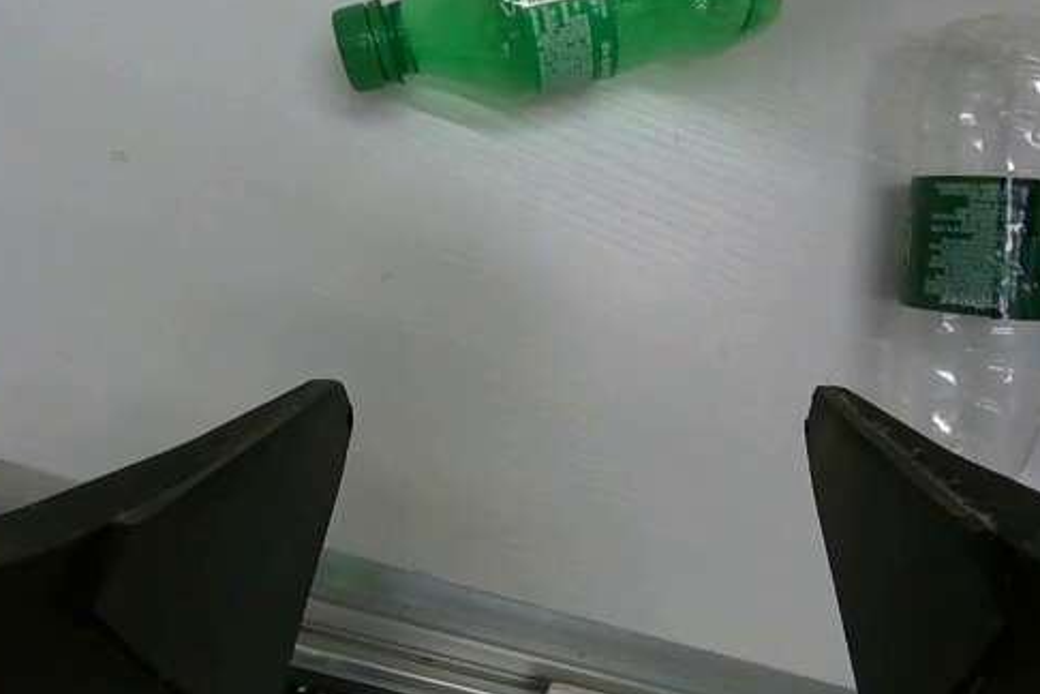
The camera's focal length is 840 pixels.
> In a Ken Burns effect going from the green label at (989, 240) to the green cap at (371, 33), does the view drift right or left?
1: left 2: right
1
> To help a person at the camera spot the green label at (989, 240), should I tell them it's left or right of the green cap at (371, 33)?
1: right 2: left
1
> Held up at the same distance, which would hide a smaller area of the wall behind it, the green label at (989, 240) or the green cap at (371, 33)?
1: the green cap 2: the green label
1
